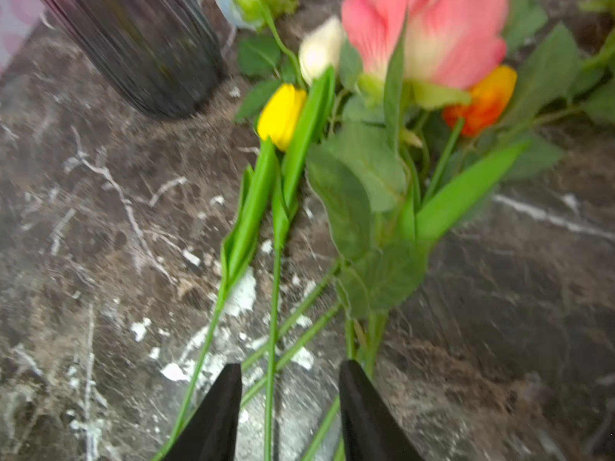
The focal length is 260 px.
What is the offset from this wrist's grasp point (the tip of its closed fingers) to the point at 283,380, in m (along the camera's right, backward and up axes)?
(-0.010, -0.086, -0.048)

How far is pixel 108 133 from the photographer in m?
0.27

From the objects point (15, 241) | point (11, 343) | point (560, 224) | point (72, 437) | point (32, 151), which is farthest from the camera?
point (32, 151)

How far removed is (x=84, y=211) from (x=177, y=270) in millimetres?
133

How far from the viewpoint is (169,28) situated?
0.601 ft

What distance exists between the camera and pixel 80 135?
0.27m

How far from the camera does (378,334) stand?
0.17m

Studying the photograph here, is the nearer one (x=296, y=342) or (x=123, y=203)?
(x=296, y=342)

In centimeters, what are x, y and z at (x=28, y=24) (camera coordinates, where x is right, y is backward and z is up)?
(-42.5, -35.5, 29.2)

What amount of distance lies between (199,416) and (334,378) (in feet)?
0.41

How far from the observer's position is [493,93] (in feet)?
0.55

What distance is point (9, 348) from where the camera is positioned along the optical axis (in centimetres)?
22.6

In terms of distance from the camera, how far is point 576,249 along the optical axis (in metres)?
0.17

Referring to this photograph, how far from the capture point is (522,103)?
0.17m

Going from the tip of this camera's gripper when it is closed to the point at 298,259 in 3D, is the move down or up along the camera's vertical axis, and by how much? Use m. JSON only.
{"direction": "up", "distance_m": 0.030}

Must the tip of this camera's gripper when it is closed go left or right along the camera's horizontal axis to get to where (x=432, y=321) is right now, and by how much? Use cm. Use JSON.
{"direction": "right", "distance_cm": 8.8}

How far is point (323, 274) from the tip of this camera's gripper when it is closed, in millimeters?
102

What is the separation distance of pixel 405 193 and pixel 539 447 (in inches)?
5.82

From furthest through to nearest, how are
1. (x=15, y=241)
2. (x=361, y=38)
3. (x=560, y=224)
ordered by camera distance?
(x=15, y=241), (x=560, y=224), (x=361, y=38)

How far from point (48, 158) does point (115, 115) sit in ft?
0.32

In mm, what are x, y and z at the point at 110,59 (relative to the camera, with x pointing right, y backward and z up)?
(-153, -187, 124)

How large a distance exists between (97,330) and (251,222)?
17.2cm

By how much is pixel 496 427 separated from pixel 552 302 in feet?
0.25

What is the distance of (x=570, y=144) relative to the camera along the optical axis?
18.5cm

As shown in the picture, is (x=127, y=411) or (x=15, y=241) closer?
(x=127, y=411)

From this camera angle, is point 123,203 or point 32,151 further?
point 32,151

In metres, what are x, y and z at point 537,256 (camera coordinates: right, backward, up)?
(0.141, -0.173, -0.015)
